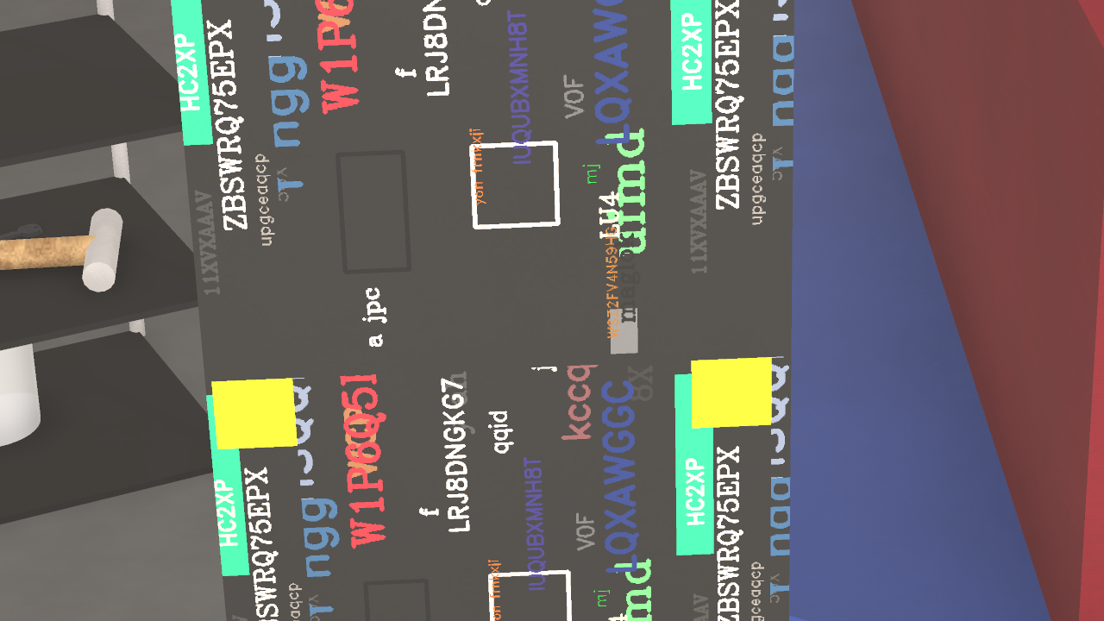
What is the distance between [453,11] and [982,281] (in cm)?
22.2

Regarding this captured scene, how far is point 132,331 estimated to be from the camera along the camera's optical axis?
8.696ft

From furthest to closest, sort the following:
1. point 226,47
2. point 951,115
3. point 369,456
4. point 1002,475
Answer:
point 951,115 > point 1002,475 > point 369,456 > point 226,47

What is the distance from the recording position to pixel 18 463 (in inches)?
95.63

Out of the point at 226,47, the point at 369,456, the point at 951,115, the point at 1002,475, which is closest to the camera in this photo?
the point at 226,47

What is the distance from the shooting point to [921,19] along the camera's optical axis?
0.70m

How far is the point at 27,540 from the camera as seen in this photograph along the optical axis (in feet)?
7.63

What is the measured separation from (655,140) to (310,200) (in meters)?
0.05

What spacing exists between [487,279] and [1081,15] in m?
0.12

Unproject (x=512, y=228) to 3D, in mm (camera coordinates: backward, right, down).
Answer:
(-436, -6, -12)

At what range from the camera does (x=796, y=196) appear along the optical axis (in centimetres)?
72.3

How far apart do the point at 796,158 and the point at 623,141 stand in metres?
0.32

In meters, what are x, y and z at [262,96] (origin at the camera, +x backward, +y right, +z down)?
(-0.425, -0.042, -0.031)

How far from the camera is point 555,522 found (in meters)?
0.46

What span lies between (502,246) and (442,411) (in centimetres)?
2.9

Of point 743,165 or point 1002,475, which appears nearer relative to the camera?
point 743,165

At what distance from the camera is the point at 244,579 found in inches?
18.13

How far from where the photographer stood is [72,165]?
9.936 ft

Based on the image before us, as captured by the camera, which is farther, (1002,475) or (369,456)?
(1002,475)

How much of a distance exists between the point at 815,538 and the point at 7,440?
6.421 feet

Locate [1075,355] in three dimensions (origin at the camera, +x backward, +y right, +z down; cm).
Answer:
(-50.8, 9.2, 0.8)

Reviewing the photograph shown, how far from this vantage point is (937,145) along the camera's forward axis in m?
0.68
